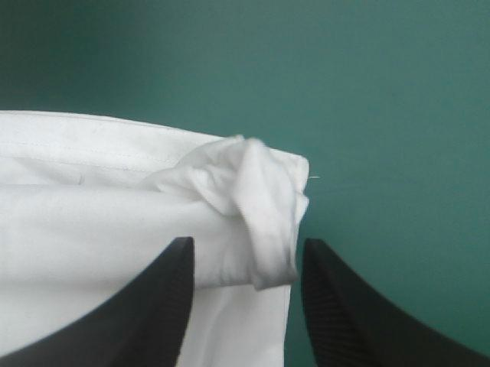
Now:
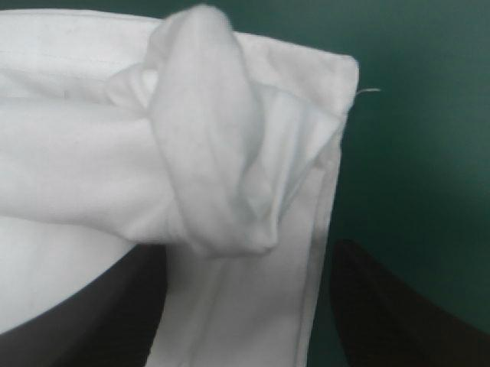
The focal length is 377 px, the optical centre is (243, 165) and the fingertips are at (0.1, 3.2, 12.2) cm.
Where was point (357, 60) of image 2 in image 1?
[307, 159]
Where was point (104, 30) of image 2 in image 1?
[125, 132]
